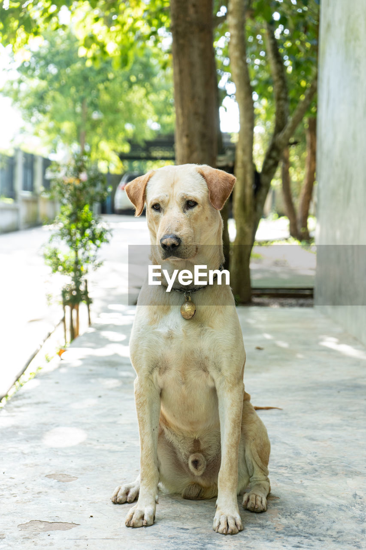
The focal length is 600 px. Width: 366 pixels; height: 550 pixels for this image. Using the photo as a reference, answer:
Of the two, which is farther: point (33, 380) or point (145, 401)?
point (33, 380)

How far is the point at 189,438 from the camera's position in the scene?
2.87m

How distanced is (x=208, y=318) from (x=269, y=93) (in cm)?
1271

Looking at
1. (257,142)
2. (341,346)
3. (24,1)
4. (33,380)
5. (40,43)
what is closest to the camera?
(33,380)

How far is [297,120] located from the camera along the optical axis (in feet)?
30.4

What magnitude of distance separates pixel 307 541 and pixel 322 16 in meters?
8.19

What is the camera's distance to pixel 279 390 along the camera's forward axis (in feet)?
15.9

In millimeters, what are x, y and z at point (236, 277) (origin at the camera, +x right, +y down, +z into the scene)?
(805, 36, 9055)

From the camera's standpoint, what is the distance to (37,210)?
24453 millimetres

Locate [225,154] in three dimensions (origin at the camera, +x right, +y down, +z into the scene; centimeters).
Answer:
(66, -185, 923)

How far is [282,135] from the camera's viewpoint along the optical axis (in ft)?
30.1

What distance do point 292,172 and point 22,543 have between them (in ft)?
109

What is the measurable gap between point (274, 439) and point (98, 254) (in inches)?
452

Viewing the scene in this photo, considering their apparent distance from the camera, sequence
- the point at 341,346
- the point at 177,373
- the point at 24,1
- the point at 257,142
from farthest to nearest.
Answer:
the point at 257,142 → the point at 24,1 → the point at 341,346 → the point at 177,373

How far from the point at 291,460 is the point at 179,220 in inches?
65.4

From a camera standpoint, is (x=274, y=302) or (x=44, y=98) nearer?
(x=274, y=302)

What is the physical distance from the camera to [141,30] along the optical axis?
41.3ft

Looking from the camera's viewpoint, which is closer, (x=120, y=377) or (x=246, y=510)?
(x=246, y=510)

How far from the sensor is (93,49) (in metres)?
12.3

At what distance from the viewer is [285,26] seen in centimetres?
1097

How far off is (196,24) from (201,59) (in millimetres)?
427

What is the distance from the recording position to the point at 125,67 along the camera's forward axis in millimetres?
12008

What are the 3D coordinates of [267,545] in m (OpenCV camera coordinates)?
(0.34, 1.11, 2.45)
